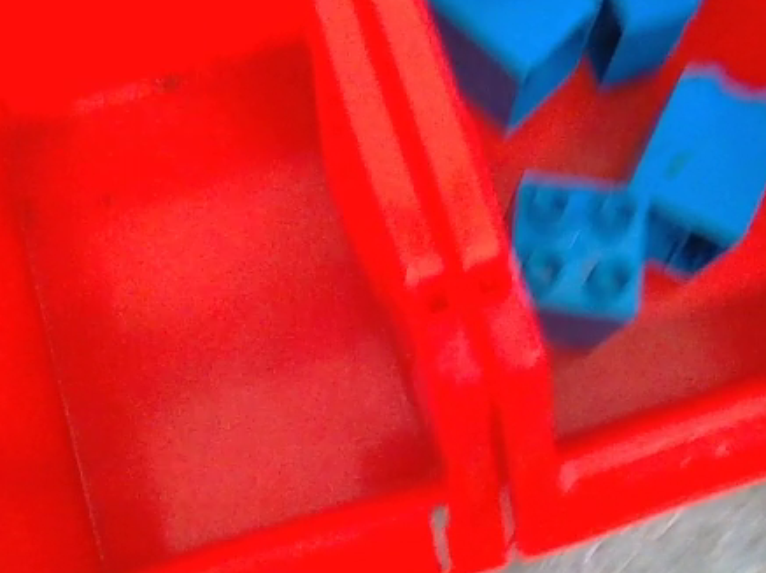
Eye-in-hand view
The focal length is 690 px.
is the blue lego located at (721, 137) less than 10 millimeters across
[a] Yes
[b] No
b
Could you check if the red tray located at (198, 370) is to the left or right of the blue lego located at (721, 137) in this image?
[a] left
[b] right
a
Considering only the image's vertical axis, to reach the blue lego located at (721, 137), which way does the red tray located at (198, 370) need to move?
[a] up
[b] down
a
